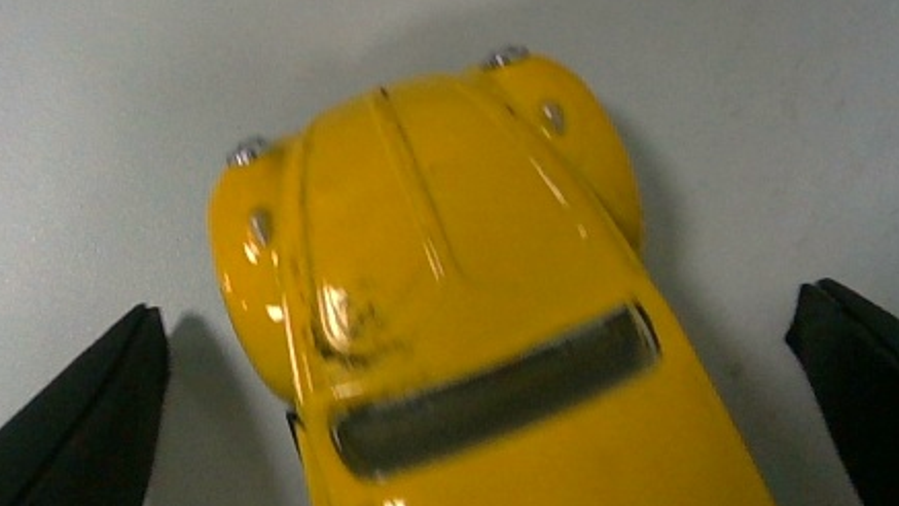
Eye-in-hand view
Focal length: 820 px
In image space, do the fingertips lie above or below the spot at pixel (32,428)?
Above.

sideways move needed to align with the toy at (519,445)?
Right by 0.5 centimetres.

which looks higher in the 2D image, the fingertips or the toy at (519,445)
The fingertips.

